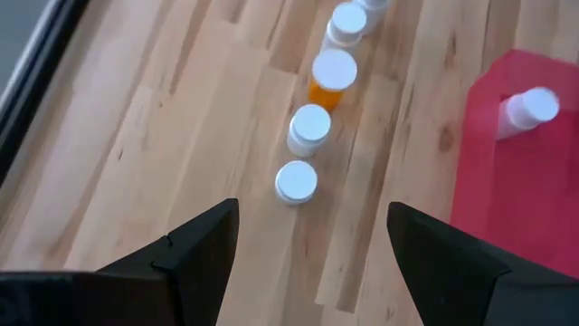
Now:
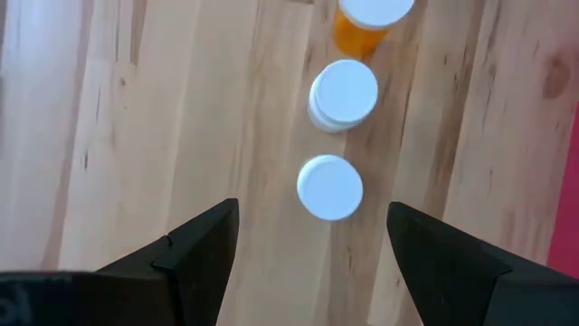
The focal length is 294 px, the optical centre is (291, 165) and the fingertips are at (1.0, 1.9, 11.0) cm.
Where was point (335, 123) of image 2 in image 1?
[304, 141]
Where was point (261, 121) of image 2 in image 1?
[253, 143]
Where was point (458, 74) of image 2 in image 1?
[387, 128]
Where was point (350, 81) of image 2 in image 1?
[316, 115]
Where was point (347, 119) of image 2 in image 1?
[313, 138]
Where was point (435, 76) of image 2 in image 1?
[372, 128]
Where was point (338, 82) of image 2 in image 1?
[308, 116]
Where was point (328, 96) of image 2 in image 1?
[302, 122]
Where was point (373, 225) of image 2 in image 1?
[325, 224]
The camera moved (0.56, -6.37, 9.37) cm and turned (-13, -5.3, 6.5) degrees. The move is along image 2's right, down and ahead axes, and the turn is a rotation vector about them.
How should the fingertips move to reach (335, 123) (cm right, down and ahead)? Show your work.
Same point in image 1: (304, 141)
Lens distortion: small
With the camera's turn undone = (304, 141) rotated by (13, 5.3, -6.5) degrees = (326, 68)
Shift in y = 68 − 123 = -55 px
Pixels from centre = 68 − 165 = -97 px
Depth = (focal length × move down − pixels from centre × move ahead) / shift = (294 × (-6.37) − (-97) × 9.37) / (-55) = (-1872.78 − (-908.89)) / (-55) = -963.89 / (-55) = 17.5 cm
Right of the camera = (x − centre x) × depth / focal length = (335 − 291) × 17.5 / 294 = 2.6 cm
Down from the camera = (y − centre y) × depth / focal length = (123 − 165) × 17.5 / 294 = -2.5 cm
From the fingertips = (right, down, depth) − fingertips = (2.6, -2.5, 17.5) − (1.0, 1.9, 11.0) = (1.6, -4.4, 6.5) cm
Between the fingers? no
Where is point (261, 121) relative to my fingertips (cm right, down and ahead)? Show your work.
Same point in image 1: (253, 143)
Lens distortion: small
With the camera's turn undone = (253, 143) rotated by (13, 5.3, -6.5) degrees = (273, 77)
Shift in y = 77 − 121 = -44 px
Pixels from centre = 77 − 165 = -88 px
Depth = (focal length × move down − pixels from centre × move ahead) / shift = (294 × (-6.37) − (-88) × 9.37) / (-44) = (-1872.78 − (-824.56)) / (-44) = -1048.22 / (-44) = 23.8 cm
Right of the camera = (x − centre x) × depth / focal length = (261 − 291) × 23.8 / 294 = -2.4 cm
Down from the camera = (y − centre y) × depth / focal length = (121 − 165) × 23.8 / 294 = -3.6 cm
From the fingertips = (right, down, depth) − fingertips = (-2.4, -3.6, 23.8) − (1.0, 1.9, 11.0) = (-3.4, -5.5, 12.8) cm
Between the fingers? no
